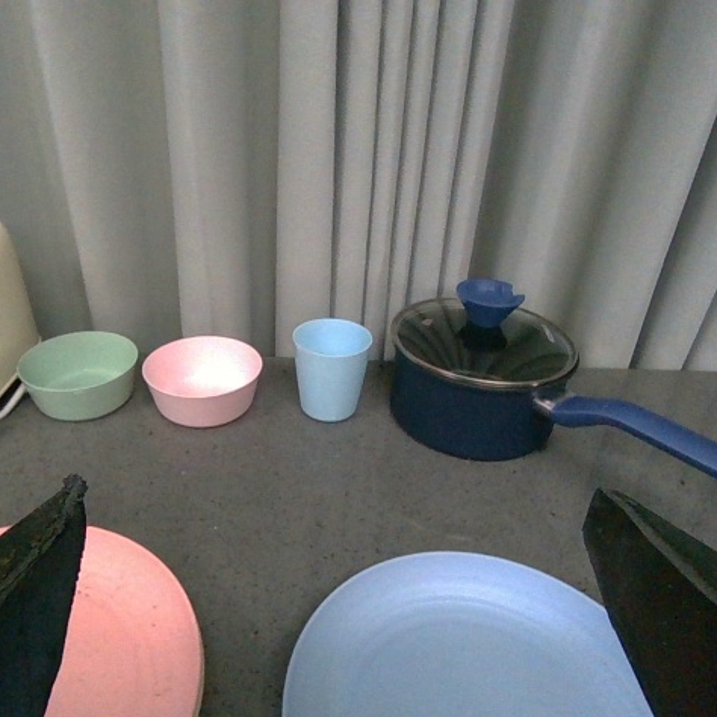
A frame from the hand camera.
With respect to the fingers, the light blue plate near (460, 639) is located on the right.
The remaining forward travel before the fingers are even with the dark blue saucepan near (484, 366) is 372mm.
In the gripper's camera frame, the direction toward the pink plate near (132, 669) is down.
To face the light blue plate near (460, 639) head-on, the arm should shift in its camera frame down.
